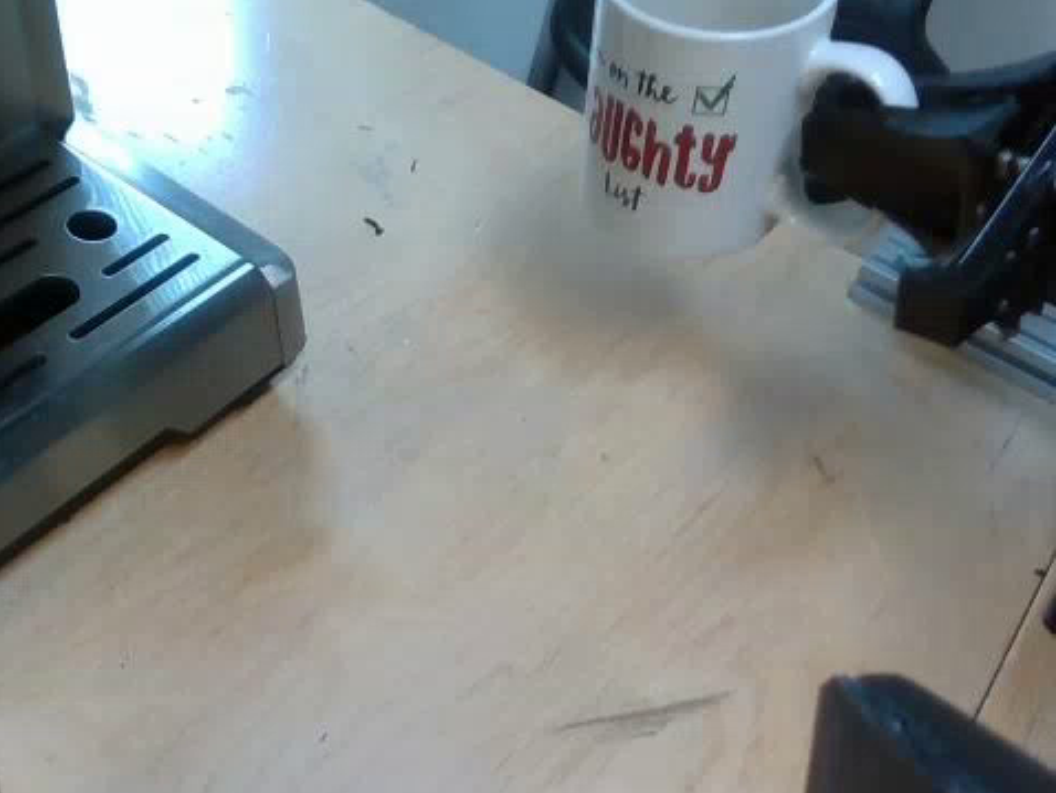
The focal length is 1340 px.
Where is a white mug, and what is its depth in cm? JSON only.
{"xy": [714, 49], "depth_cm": 43.6}
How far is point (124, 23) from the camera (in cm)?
71.3
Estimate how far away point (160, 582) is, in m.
0.476
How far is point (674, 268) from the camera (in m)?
0.642
